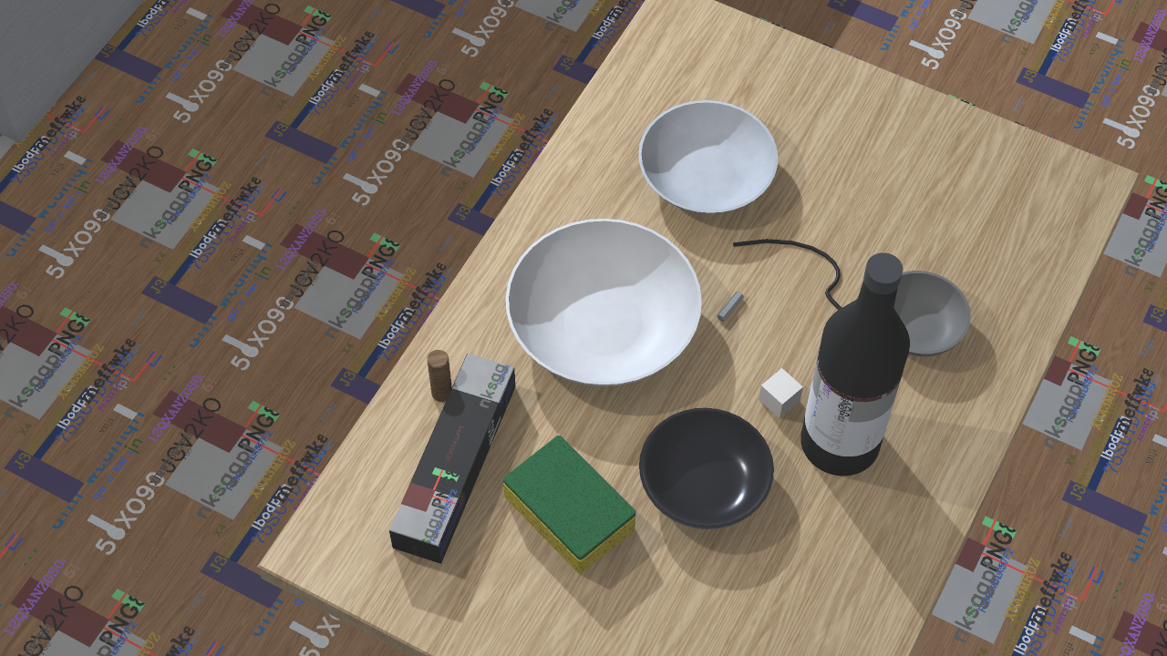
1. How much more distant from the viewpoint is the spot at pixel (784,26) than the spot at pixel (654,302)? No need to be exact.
125 cm.
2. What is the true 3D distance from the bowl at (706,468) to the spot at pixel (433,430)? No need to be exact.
26 cm.
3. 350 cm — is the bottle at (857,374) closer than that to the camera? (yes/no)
Yes.
